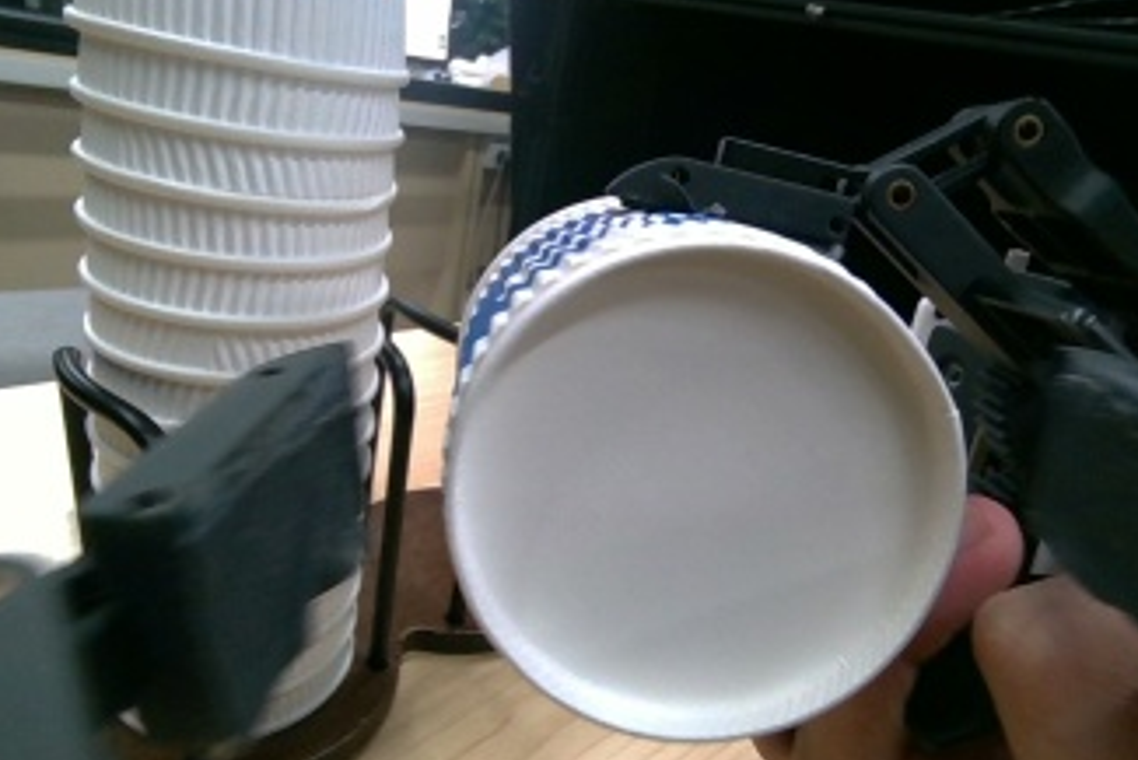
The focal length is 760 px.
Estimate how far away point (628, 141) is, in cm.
138.1
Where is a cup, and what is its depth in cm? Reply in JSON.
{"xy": [705, 453], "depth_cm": 10.7}
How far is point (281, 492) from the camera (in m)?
0.072
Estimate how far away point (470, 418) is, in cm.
10.1
